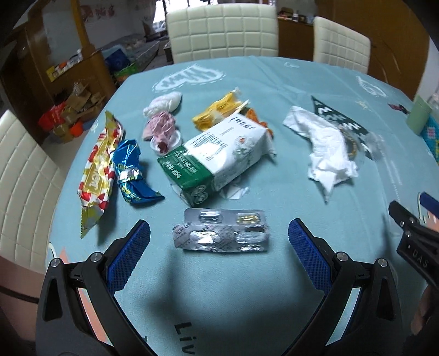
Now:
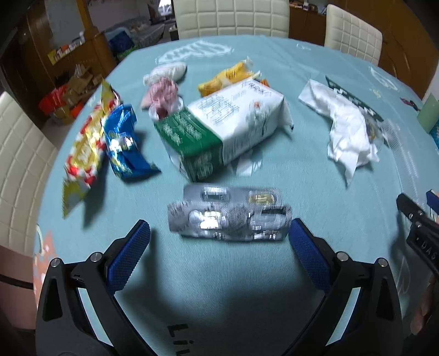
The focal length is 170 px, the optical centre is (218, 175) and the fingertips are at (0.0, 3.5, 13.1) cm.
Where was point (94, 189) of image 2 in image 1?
[106, 212]
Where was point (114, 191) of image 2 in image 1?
[125, 215]
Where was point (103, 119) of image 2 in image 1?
[109, 149]
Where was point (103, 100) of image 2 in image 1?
[108, 129]
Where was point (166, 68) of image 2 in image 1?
[163, 101]
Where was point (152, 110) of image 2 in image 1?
[153, 143]
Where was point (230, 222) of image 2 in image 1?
[221, 238]
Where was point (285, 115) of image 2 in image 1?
[267, 146]
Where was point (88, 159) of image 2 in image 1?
[98, 185]
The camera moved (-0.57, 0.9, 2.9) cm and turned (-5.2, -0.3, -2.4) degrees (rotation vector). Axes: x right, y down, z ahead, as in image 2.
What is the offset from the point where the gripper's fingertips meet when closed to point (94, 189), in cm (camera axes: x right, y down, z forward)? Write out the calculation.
In image 1: (106, 212)
Lens distortion: too large to triangulate
Estimated depth ≈ 13.9 cm
Right of the camera ≈ -12.8 cm
Down from the camera ≈ 1.3 cm
Offset = (right, down, depth) - fingertips = (-12.8, 1.3, 13.9) - (0.0, 3.5, 13.1) = (-12.8, -2.2, 0.8) cm
Between the fingers? no
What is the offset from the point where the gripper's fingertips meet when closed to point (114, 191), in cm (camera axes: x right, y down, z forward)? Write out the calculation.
In image 1: (125, 215)
Lens distortion: noticeable, but triangulation still works here
Corrected for the turn = (125, 215) rotated by (5.2, 0.3, 2.4) degrees = (126, 195)
Disparity in x = 126 - 114 = 12 px
Pixels from centre = 126 - 218 = -92 px
Depth = (focal length * move right - pixels from centre * move ahead) / disparity = (170 * (-0.57) - (-92) * 2.9) / 12 = (-96.9 - (-266.8)) / 12 = 169.9 / 12 = 14.2 cm
Right of the camera ≈ -10.1 cm
Down from the camera ≈ 1.5 cm
Offset = (right, down, depth) - fingertips = (-10.1, 1.5, 14.2) - (0.0, 3.5, 13.1) = (-10.1, -2.0, 1.1) cm
Between the fingers? no
